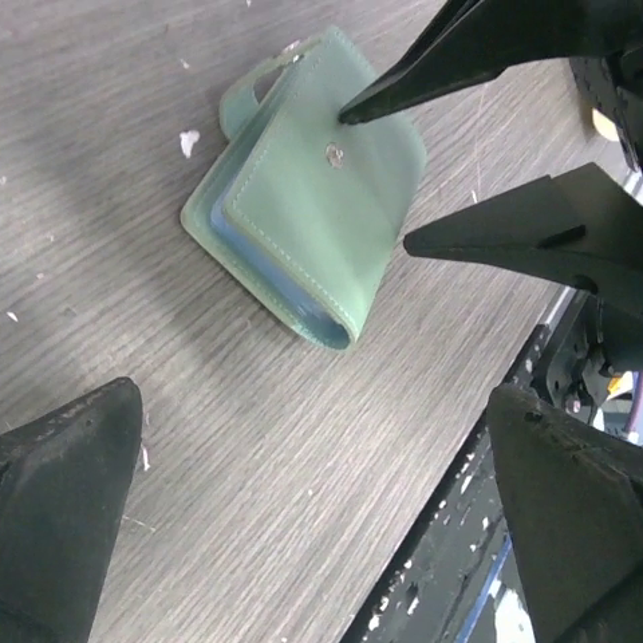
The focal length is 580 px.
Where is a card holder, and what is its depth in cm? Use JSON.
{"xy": [296, 206], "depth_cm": 19.0}
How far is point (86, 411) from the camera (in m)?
0.117
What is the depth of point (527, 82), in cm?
38.6
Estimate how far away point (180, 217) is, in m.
0.192
